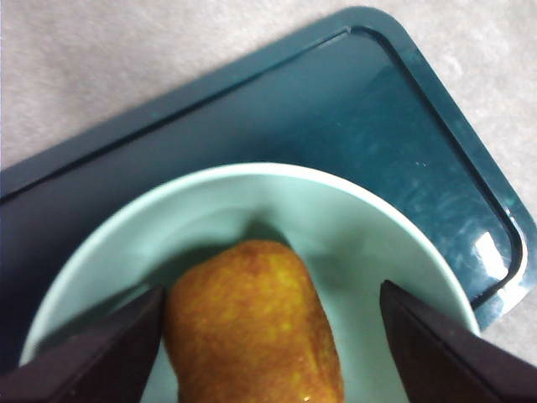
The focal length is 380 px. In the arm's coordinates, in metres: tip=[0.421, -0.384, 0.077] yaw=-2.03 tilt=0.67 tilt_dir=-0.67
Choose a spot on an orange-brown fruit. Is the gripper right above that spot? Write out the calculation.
Orange-brown fruit: pixel (252, 323)
Going straight down, the gripper lands at: (277, 293)
Gap right in the image ~ -0.010 m
Gap up in the image ~ -0.009 m
Image right, in the arm's axes = (cos(yaw), sin(yaw)) = (cos(-2.03), sin(-2.03)) = (-0.443, -0.896)
Image up, in the arm's axes = (-sin(yaw), cos(yaw)) = (0.896, -0.443)
Move = gap right * image right + gap up * image up = -0.010 * (-0.443, -0.896) + (-0.009) * (0.896, -0.443) = (-0.004, 0.013) m
Goal = tip + move = (0.421, -0.384) + (-0.004, 0.013) = (0.417, -0.371) m
Distance to move = sqrt((-0.004)**2 + 0.013**2) = 0.014 m
Lined up (within 0.02 m)? 0.014 < 0.02, so yes
